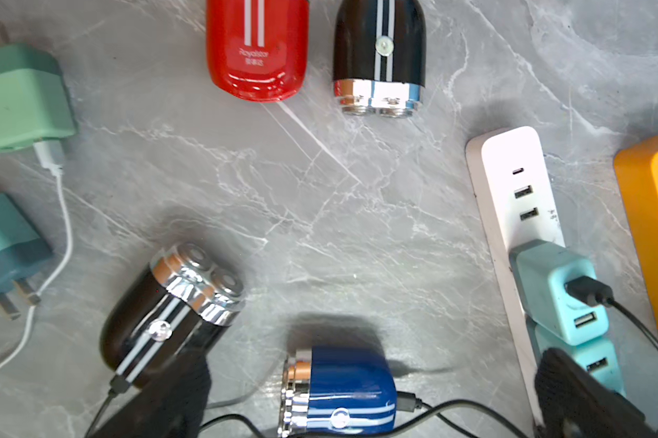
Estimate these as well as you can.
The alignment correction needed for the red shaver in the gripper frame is 2.5 inches to the left and 3.0 inches up.
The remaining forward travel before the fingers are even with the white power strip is 5.4 inches.
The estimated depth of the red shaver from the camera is 7.5 inches.
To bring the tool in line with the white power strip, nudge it right.
